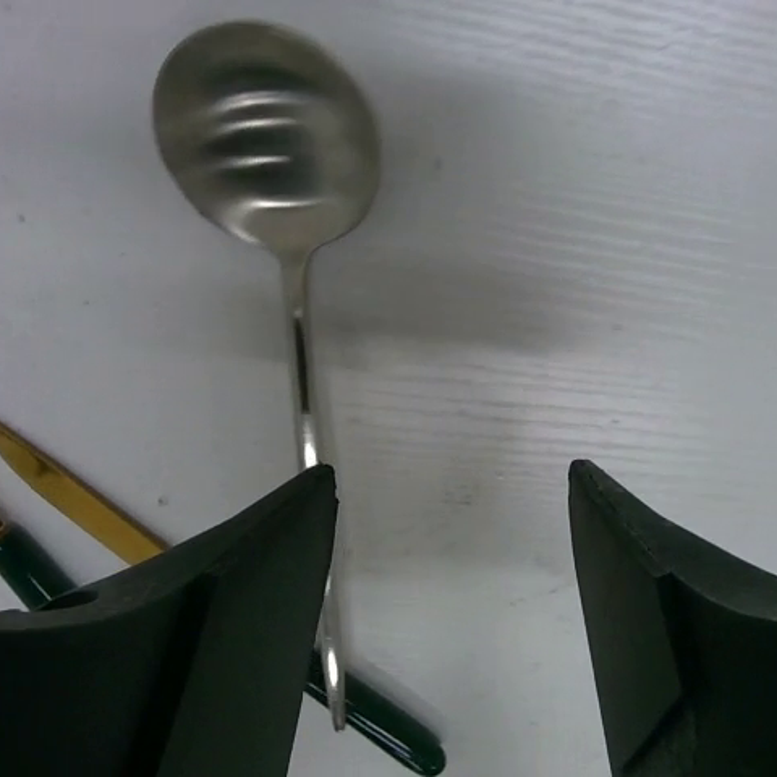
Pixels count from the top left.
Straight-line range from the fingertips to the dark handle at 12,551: 15 centimetres.
